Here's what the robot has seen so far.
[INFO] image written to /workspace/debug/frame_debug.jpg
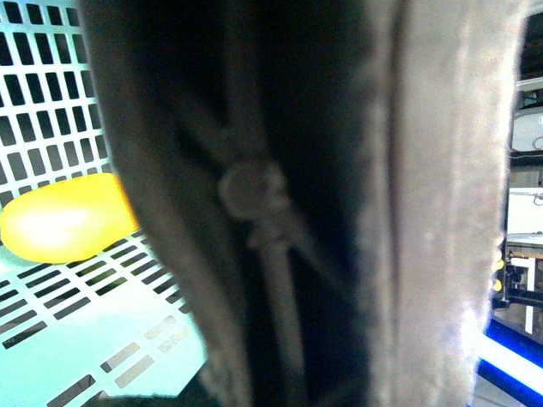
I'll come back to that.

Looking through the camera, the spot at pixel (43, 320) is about 0.23 m away.
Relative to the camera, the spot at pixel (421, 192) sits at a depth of 0.08 m.
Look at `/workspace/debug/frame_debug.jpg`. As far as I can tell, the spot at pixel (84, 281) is 0.26 m from the camera.
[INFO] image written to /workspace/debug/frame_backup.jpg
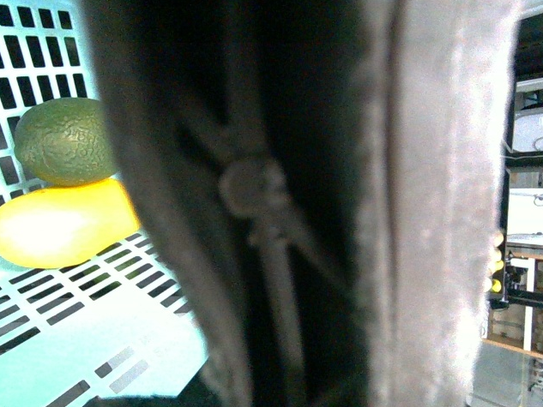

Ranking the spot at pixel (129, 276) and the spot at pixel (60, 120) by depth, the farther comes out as the spot at pixel (129, 276).
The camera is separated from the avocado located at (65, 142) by 0.22 m.
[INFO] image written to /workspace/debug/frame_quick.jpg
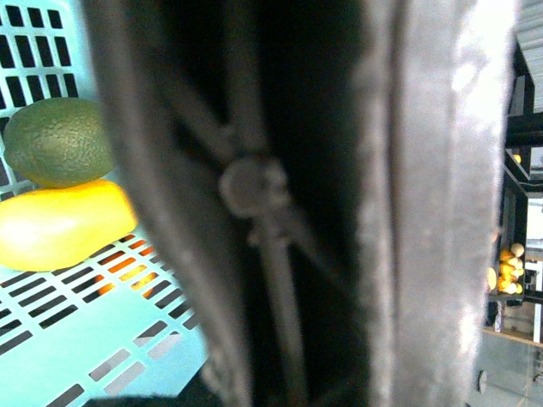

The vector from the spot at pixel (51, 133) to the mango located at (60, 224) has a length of 0.06 m.
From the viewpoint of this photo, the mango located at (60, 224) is 0.24 m away.
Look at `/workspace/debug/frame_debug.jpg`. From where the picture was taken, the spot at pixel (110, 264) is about 0.27 m away.
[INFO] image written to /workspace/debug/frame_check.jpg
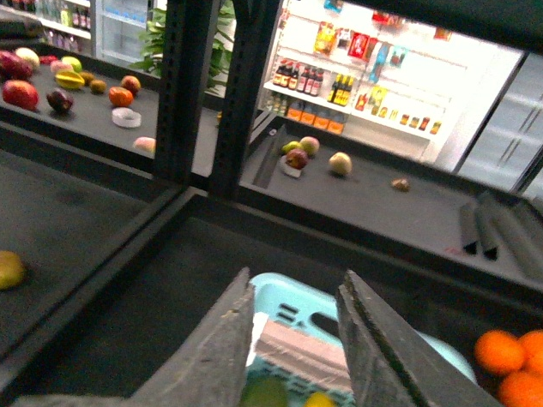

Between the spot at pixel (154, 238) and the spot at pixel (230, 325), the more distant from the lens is the spot at pixel (154, 238).
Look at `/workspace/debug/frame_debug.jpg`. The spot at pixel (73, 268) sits 0.27 m from the camera.
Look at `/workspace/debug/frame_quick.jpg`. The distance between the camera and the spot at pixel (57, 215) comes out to 0.24 m.
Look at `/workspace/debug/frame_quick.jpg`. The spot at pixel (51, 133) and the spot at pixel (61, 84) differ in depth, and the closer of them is the spot at pixel (51, 133).
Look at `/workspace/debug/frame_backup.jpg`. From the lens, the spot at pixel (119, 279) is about 0.26 m away.
